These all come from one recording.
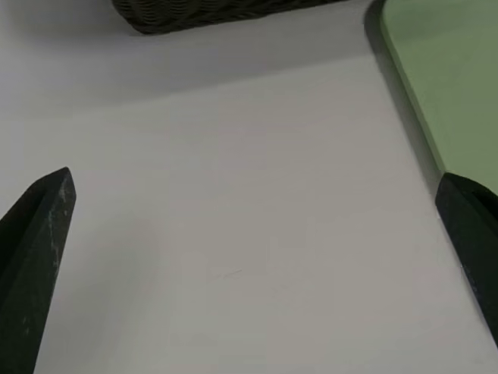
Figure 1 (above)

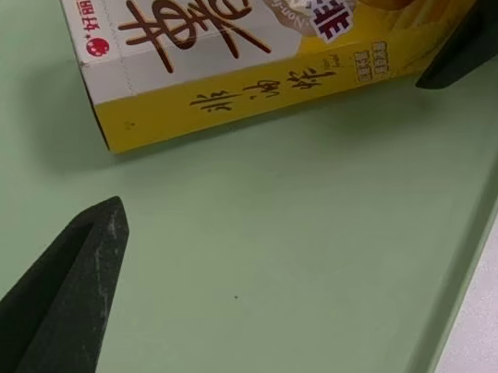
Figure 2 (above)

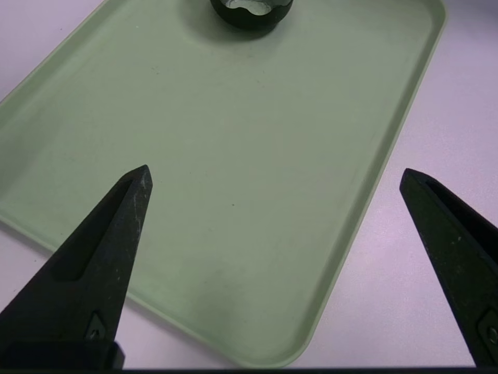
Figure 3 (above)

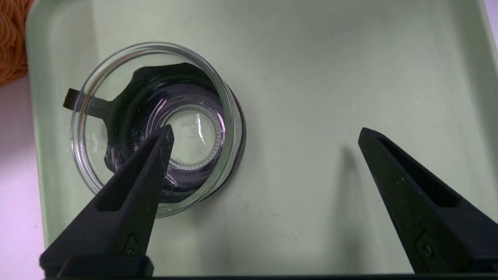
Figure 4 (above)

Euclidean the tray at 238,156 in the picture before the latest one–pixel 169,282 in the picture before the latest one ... 4.1 inches
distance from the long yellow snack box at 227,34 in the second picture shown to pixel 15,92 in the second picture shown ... 4.5 inches
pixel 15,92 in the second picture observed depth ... 11.4 inches
